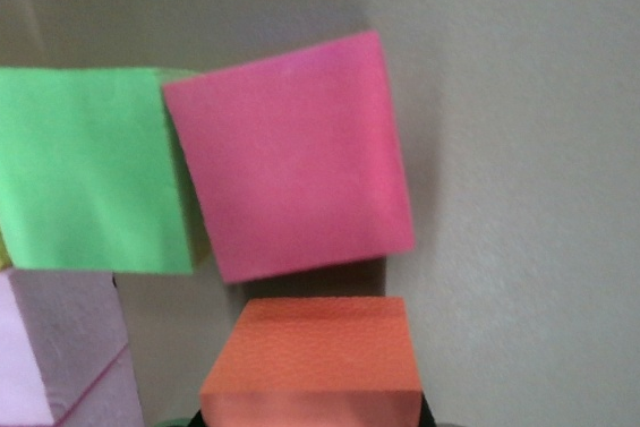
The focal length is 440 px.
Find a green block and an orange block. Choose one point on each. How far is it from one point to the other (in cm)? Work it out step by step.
Green block: at (87, 176), depth ~ 12.5 cm
Orange block: at (312, 391), depth ~ 11.3 cm
Difference across the image ~ 8.7 cm
Depth difference = 12.5 - 11.3 = 1.2 cm
Distance = sqrt(difference across the image**2 + depth difference**2) = sqrt(8.7**2 + 1.2**2) = 8.8 cm
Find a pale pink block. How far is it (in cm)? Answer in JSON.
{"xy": [54, 329], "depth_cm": 16.3}
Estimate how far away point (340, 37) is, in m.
0.161
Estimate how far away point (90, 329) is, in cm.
18.4
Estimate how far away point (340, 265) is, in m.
0.191
